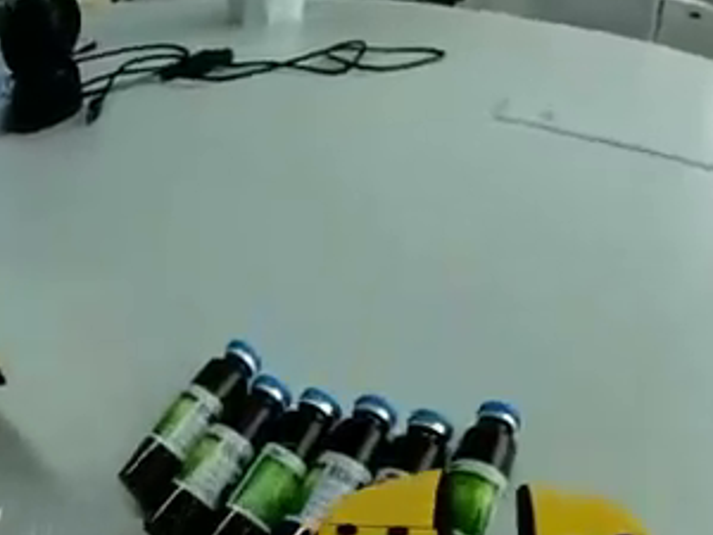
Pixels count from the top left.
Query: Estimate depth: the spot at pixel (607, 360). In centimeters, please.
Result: Somewhere near 18.1 centimeters.
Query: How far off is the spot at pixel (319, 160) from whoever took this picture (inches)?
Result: Roughly 13.2 inches from the viewpoint.
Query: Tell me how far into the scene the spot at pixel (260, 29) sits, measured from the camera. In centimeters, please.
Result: Looks like 72.1 centimeters.
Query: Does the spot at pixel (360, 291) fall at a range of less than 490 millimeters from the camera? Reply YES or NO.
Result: YES
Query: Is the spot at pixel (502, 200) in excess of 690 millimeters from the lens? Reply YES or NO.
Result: NO
